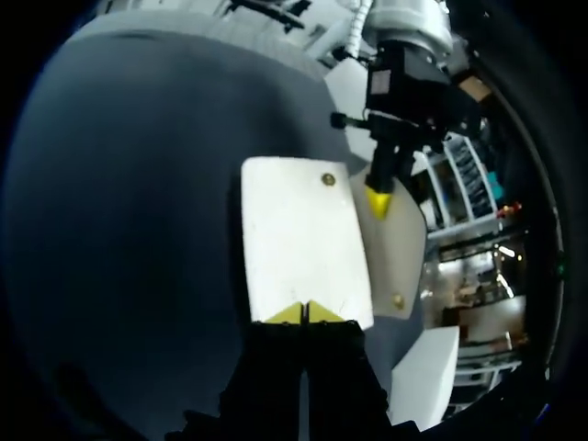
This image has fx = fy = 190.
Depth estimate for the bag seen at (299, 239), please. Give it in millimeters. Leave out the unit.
193
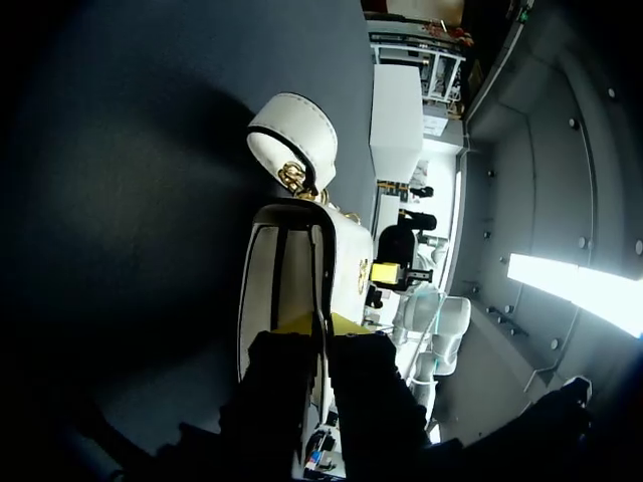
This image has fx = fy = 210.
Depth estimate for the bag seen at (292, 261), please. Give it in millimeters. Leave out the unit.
112
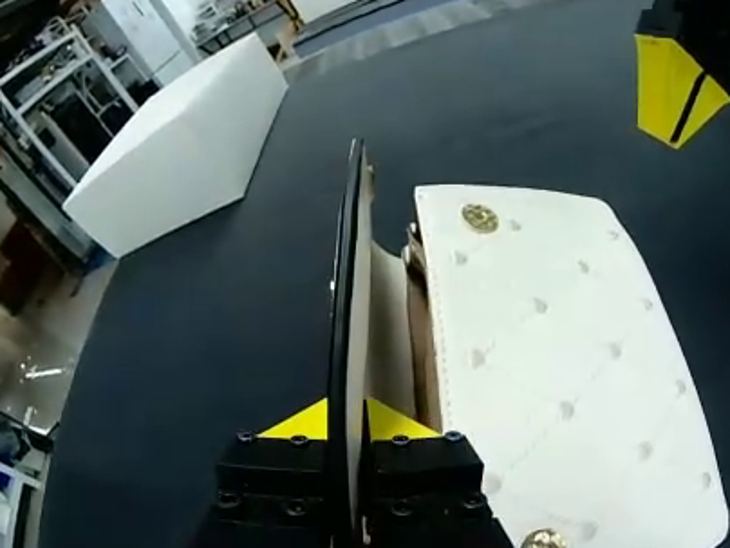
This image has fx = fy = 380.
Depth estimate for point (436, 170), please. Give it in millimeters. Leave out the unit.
356
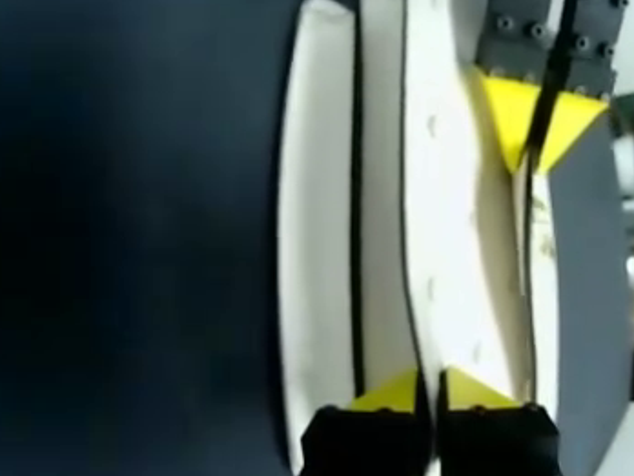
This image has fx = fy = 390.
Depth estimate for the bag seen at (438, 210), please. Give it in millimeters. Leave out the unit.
113
